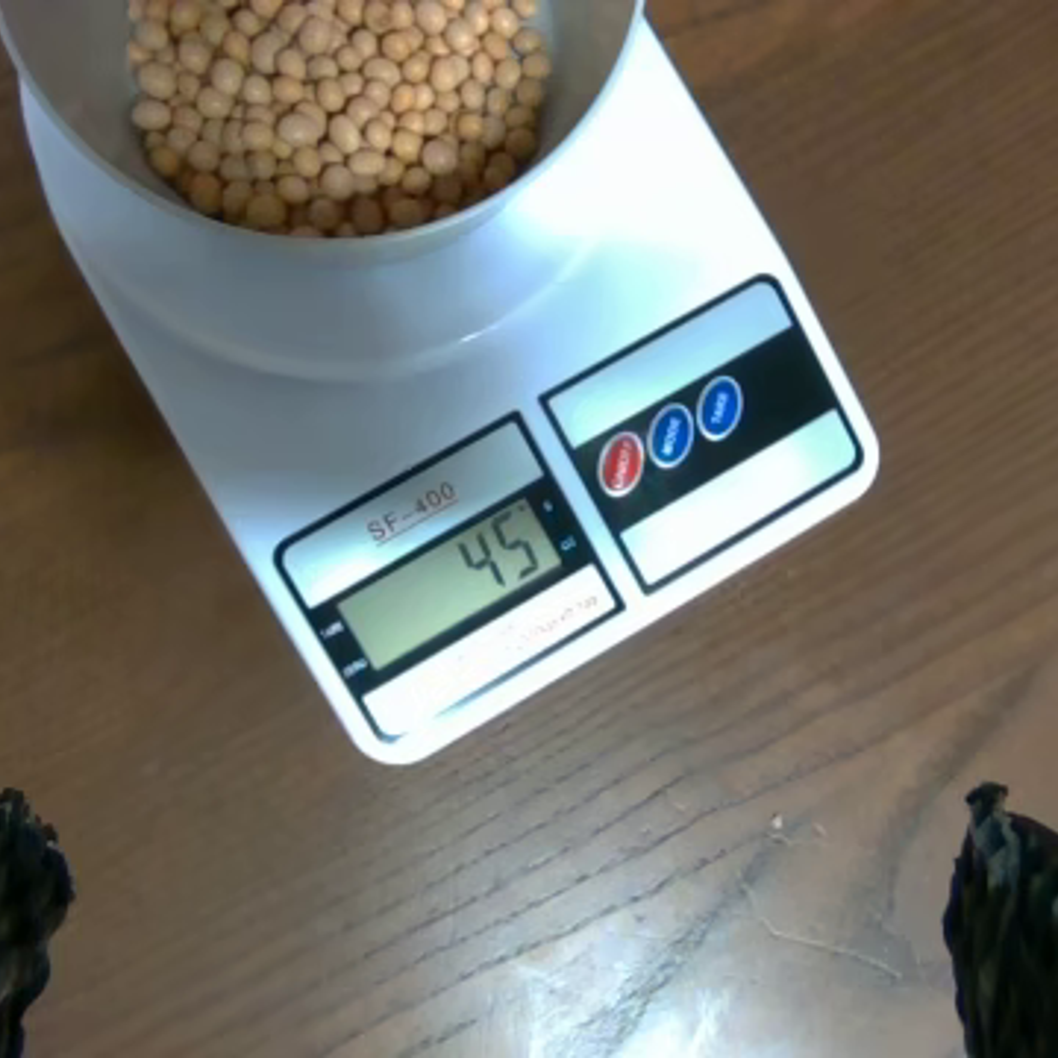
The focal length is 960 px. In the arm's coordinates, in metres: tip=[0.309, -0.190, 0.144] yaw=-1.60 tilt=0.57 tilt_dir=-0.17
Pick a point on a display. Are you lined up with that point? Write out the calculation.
Display: pixel (495, 556)
Spot straight below the gripper: (455, 733)
Offset right in the image: about 0.009 m
Offset up in the image: about 0.042 m
Image right, in the arm's axes = (cos(yaw), sin(yaw)) = (cos(-1.60), sin(-1.60)) = (-0.029, -1.000)
Image up, in the arm's axes = (-sin(yaw), cos(yaw)) = (1.000, -0.029)
Move = offset right * image right + offset up * image up = 0.009 * (-0.029, -1.000) + 0.042 * (1.000, -0.029) = (0.042, -0.010) m
Goal = tip + move = (0.309, -0.190) + (0.042, -0.010) = (0.351, -0.200) m
Length of the move = sqrt(0.042^2 + (-0.010)^2) = 0.043 m
Lined up (within 0.02 m)? 0.043 >= 0.02, so no
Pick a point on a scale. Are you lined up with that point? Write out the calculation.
Scale: pixel (515, 427)
Spot straight below the gripper: (455, 733)
Offset right in the image: about 0.013 m
Offset up in the image: about 0.073 m
Image right, in the arm's axes = (cos(yaw), sin(yaw)) = (cos(-1.60), sin(-1.60)) = (-0.029, -1.000)
Image up, in the arm's axes = (-sin(yaw), cos(yaw)) = (1.000, -0.029)
Move = offset right * image right + offset up * image up = 0.013 * (-0.029, -1.000) + 0.073 * (1.000, -0.029) = (0.073, -0.015) m
Goal = tip + move = (0.309, -0.190) + (0.073, -0.015) = (0.382, -0.205) m
Length of the move = sqrt(0.073^2 + (-0.015)^2) = 0.075 m
Lined up (within 0.02 m)? 0.075 >= 0.02, so no
